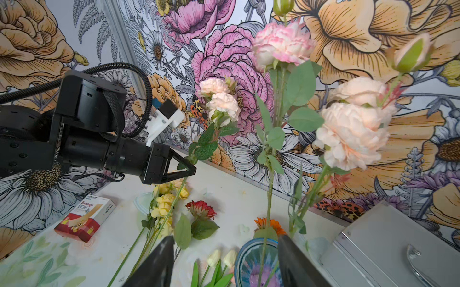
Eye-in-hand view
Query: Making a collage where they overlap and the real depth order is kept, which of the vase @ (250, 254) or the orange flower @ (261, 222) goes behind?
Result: the orange flower
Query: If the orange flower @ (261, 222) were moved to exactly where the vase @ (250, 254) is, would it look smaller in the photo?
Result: no
